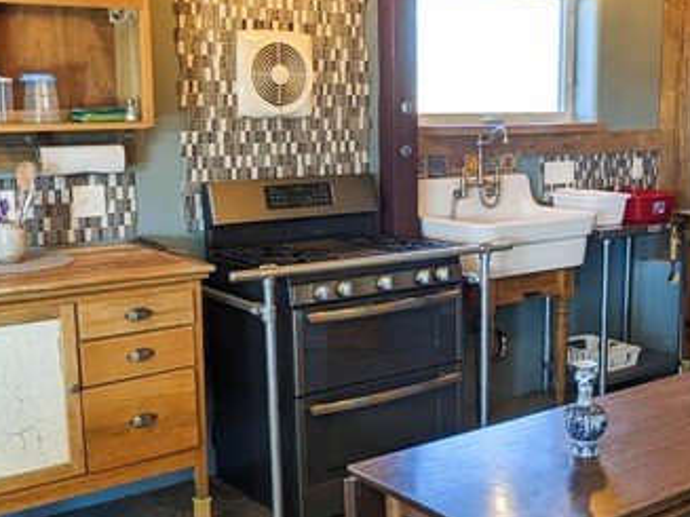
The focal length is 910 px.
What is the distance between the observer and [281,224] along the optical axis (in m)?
3.71

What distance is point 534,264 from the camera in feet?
12.9

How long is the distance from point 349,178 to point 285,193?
0.32 metres

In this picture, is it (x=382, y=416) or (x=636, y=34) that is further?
(x=636, y=34)

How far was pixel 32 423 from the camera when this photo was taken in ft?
9.23

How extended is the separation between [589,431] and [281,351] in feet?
4.89

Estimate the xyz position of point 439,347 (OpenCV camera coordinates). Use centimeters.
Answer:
(37, 34, 348)

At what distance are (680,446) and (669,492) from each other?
0.26 metres

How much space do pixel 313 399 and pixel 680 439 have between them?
4.93ft

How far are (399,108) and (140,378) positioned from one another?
163 cm

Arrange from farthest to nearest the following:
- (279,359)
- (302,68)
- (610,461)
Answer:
(302,68), (279,359), (610,461)

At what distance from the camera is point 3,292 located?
2.68 m

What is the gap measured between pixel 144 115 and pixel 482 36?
6.18 ft

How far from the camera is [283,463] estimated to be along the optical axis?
3.24 metres

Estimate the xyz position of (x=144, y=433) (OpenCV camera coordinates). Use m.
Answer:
(-0.62, 0.55, 3.00)

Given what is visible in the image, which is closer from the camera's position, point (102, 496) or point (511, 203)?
point (102, 496)

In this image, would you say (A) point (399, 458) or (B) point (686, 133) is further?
(B) point (686, 133)

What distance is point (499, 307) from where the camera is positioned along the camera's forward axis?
4212mm

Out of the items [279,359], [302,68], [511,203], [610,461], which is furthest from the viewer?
[511,203]

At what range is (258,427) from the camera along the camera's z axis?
3329 millimetres

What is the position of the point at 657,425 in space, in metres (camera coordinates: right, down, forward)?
(0.72, 0.39, 2.05)

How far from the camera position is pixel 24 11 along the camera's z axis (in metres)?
3.24

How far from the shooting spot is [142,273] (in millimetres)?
2896
